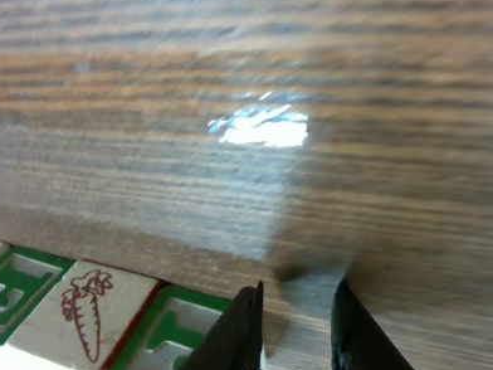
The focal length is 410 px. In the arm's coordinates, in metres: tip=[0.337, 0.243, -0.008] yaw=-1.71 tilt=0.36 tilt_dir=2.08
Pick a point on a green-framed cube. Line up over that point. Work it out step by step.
Green-framed cube: pixel (179, 336)
Spot straight below the gripper: (302, 290)
Error right in the picture ≈ -0.028 m
Error up in the picture ≈ -0.012 m
Picture right, in the arm's axes = (cos(yaw), sin(yaw)) = (cos(-1.71), sin(-1.71)) = (-0.139, -0.990)
Picture up, in the arm's axes = (-sin(yaw), cos(yaw)) = (0.990, -0.139)
Move = error right · picture right + error up · picture up = -0.028 · (-0.139, -0.990) + (-0.012) · (0.990, -0.139) = (-0.008, 0.029) m
Goal = tip + move = (0.337, 0.243) + (-0.008, 0.029) = (0.329, 0.272) m
Distance to move = √((-0.008)² + 0.029²) = 0.030 m
Lined up before moving (within 0.02 m)? 0.030 ≥ 0.02, so no
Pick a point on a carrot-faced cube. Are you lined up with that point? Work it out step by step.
Carrot-faced cube: pixel (88, 307)
Spot straight below the gripper: (302, 290)
Error right in the picture ≈ -0.056 m
Error up in the picture ≈ -0.015 m
Picture right, in the arm's axes = (cos(yaw), sin(yaw)) = (cos(-1.71), sin(-1.71)) = (-0.139, -0.990)
Picture up, in the arm's axes = (-sin(yaw), cos(yaw)) = (0.990, -0.139)
Move = error right · picture right + error up · picture up = -0.056 · (-0.139, -0.990) + (-0.015) · (0.990, -0.139) = (-0.007, 0.058) m
Goal = tip + move = (0.337, 0.243) + (-0.007, 0.058) = (0.330, 0.301) m
Distance to move = √((-0.007)² + 0.058²) = 0.058 m
Lined up (within 0.02 m)? 0.058 ≥ 0.02, so no
